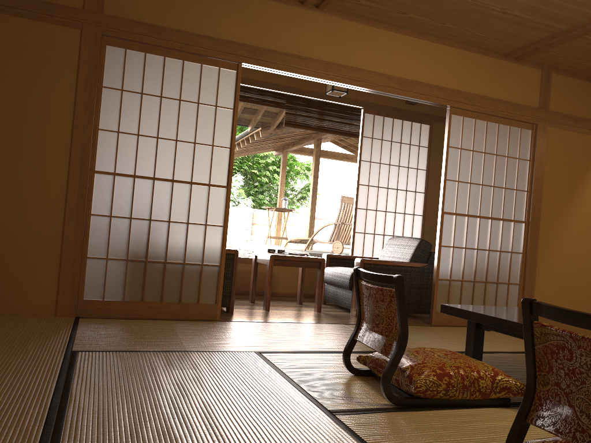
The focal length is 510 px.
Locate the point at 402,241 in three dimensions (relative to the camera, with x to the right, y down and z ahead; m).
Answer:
(1.10, 0.11, 5.24)

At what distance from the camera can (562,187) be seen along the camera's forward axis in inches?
196

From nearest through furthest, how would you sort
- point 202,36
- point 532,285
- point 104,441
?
point 104,441, point 202,36, point 532,285

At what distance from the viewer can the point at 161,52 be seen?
366 centimetres

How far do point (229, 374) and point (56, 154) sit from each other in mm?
2011

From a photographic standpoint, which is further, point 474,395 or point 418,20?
point 418,20

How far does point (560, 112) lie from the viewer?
4.94 m

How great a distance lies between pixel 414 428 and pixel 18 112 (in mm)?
3049

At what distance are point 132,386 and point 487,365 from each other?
1583mm

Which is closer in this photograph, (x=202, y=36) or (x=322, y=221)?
(x=202, y=36)

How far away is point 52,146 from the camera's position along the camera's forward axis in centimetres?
340

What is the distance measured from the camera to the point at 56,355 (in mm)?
2480

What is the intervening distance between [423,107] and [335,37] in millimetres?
2593

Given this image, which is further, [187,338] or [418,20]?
[418,20]

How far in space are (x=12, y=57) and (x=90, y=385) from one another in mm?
2365

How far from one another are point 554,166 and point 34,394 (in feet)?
15.7

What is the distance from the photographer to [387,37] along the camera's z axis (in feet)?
14.0

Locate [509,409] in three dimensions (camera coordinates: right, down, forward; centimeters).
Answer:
(93, 77, 222)

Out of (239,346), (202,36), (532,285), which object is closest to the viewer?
(239,346)

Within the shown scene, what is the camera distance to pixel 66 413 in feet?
5.72

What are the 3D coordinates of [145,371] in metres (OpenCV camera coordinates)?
(-0.68, 0.64, 2.33)

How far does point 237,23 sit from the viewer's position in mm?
3819

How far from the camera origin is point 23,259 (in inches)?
132
